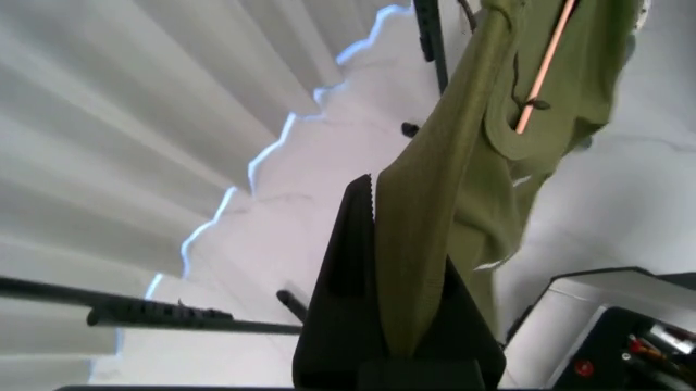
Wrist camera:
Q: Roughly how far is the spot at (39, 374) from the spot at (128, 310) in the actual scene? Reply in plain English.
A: Estimated: 105.0 centimeters.
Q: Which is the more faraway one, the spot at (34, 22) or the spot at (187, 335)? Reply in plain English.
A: The spot at (187, 335) sits farther back.
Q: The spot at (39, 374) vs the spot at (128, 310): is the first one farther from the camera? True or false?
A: True
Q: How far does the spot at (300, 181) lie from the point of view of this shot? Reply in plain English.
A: Maybe 134.3 centimeters.
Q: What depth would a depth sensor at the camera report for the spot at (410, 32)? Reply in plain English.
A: Looks like 143.8 centimeters.
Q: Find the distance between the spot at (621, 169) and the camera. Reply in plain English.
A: The camera is 99.4 centimeters from the spot at (621, 169).
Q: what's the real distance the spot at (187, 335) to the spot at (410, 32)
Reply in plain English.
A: 144.0 centimeters or so.
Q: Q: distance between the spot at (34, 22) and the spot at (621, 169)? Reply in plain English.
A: It comes to 149.0 centimeters.
